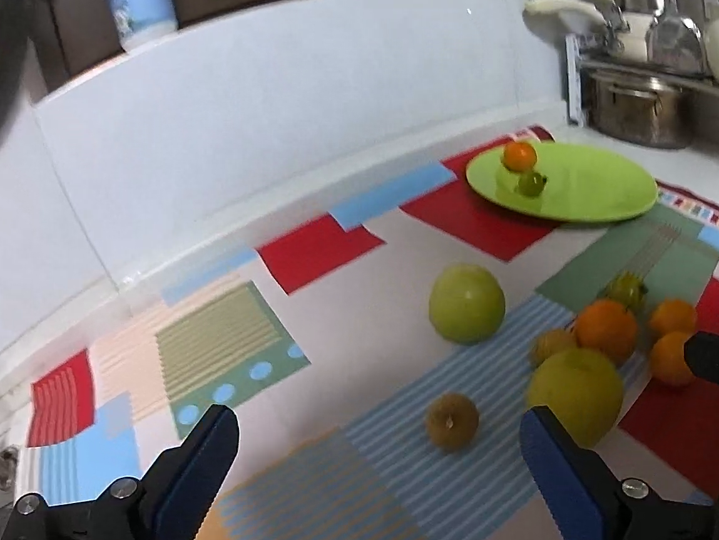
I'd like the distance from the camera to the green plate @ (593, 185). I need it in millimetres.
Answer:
372 mm.
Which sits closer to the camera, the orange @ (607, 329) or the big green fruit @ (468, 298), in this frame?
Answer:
The orange.
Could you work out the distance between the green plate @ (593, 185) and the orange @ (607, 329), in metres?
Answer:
0.266 m.
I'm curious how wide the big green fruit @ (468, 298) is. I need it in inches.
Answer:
1.9 in.
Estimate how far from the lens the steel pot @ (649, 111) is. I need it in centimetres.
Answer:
41.8 cm.
